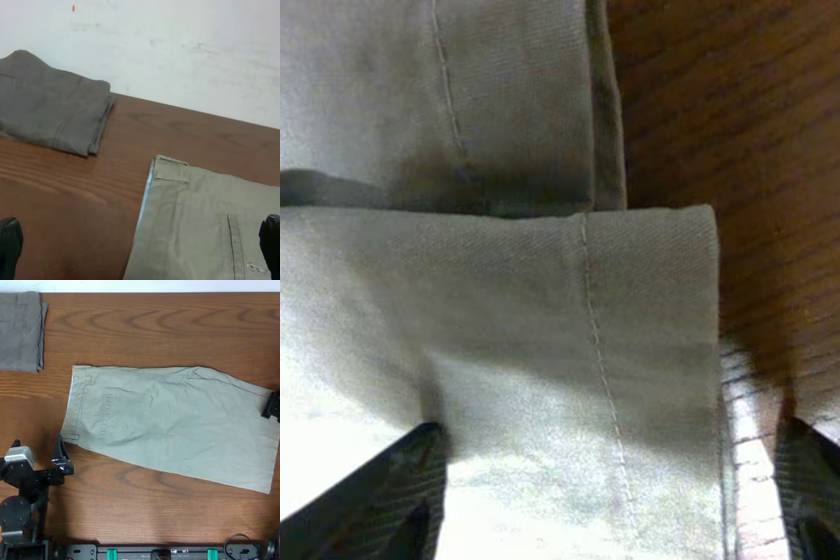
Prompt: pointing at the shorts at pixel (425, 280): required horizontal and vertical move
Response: Left by 3.0 centimeters, up by 3.6 centimeters.

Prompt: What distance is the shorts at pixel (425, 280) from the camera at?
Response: 8.3 centimeters.

